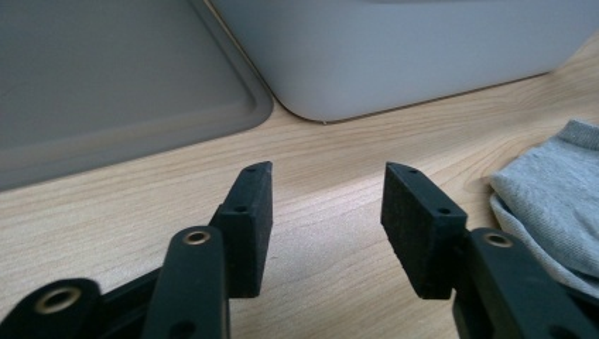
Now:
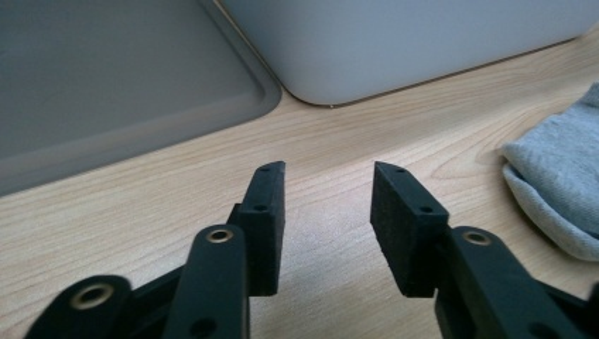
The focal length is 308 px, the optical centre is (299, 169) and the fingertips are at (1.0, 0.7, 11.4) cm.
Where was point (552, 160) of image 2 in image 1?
[537, 195]
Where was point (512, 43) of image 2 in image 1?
[496, 72]
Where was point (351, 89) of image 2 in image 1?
[344, 105]
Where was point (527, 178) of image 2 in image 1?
[514, 211]
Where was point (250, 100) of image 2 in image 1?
[241, 110]
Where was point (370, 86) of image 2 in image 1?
[364, 104]
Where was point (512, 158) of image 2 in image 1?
[499, 190]
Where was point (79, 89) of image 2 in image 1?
[49, 83]
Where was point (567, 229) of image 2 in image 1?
[552, 266]
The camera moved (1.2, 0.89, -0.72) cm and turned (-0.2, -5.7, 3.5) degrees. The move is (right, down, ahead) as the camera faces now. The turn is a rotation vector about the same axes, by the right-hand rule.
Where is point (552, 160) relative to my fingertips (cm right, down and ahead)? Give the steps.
In image 1: (537, 195)
Lens distortion: small
Without the rotation = (537, 195) rotated by (0.2, 5.7, -3.5) degrees = (591, 179)
Parallax in x = 591 - 552 = 39 px
Pixels from centre = 591 - 299 = 292 px
Depth = (focal length * move right - pixels from centre * move ahead) / parallax = (308 * 1.2 - 292 * (-0.72)) / 39 = (369.6 - (-210.24)) / 39 = 579.84 / 39 = 14.9 cm
Right of the camera ~ 12.4 cm
Down from the camera ~ -0.4 cm
From the fingertips = (right, down, depth) - fingertips = (12.4, -0.4, 14.9) - (1.0, 0.7, 11.4) = (11.4, -1.1, 3.5) cm
Would the fingertips close on that exact spot? no
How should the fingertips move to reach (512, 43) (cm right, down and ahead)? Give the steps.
In image 1: (496, 72)
Lens distortion: small
Without the rotation = (496, 72) rotated by (0.2, 5.7, -3.5) degrees = (536, 50)
Parallax in x = 536 - 512 = 24 px
Pixels from centre = 536 - 299 = 237 px
Depth = (focal length * move right - pixels from centre * move ahead) / parallax = (308 * 1.2 - 237 * (-0.72)) / 24 = (369.6 - (-170.64)) / 24 = 540.24 / 24 = 22.5 cm
Right of the camera ~ 15.7 cm
Down from the camera ~ -9.4 cm
From the fingertips = (right, down, depth) - fingertips = (15.7, -9.4, 22.5) - (1.0, 0.7, 11.4) = (14.7, -10.1, 11.1) cm
Would the fingertips close on that exact spot? no
